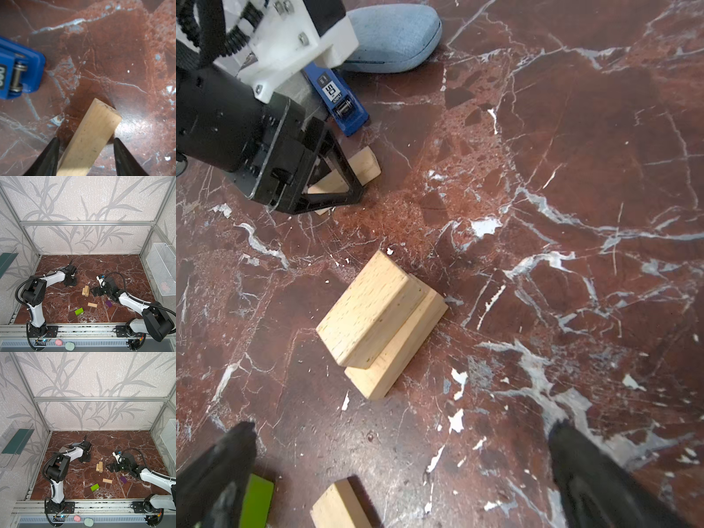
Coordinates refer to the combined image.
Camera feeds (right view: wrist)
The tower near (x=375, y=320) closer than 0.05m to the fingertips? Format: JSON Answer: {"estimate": false}
